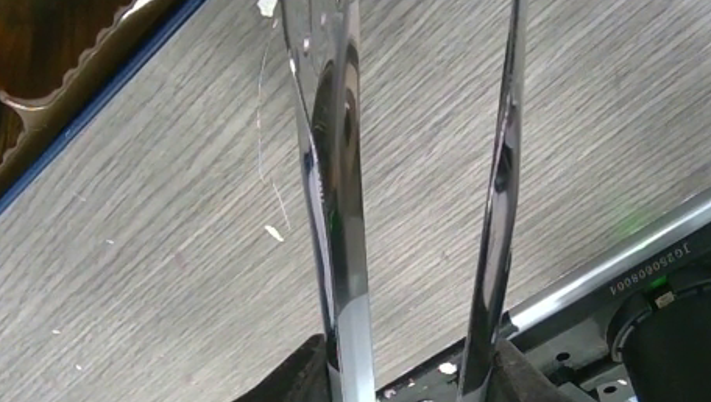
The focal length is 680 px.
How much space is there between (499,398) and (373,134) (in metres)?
0.106

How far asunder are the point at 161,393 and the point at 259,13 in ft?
0.598

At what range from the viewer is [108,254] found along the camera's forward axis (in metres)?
0.237

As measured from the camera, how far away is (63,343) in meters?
0.268

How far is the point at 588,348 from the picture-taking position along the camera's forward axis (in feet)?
0.887

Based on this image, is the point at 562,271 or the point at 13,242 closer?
the point at 13,242

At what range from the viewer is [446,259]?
0.245 m

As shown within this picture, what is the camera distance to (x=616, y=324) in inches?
9.94

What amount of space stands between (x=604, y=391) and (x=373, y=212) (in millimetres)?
148

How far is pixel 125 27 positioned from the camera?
129 mm

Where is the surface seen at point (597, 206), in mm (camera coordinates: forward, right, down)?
(230, 85, 2)

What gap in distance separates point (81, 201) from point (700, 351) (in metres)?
0.211

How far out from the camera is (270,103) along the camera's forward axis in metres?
0.200

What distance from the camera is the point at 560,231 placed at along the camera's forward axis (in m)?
0.238

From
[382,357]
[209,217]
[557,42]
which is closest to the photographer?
[557,42]

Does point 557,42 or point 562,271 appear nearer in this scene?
point 557,42

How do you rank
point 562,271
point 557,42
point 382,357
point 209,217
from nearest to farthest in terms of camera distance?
point 557,42
point 209,217
point 562,271
point 382,357

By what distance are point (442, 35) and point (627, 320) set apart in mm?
135

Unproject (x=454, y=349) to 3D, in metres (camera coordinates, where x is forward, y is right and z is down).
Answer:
(0.283, 0.043, 0.064)

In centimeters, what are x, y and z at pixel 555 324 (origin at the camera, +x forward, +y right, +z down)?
(26.7, 8.2, 5.1)

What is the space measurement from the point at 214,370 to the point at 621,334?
0.547 ft

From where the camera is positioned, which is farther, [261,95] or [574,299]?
[574,299]

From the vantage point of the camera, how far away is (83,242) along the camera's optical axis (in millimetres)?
233
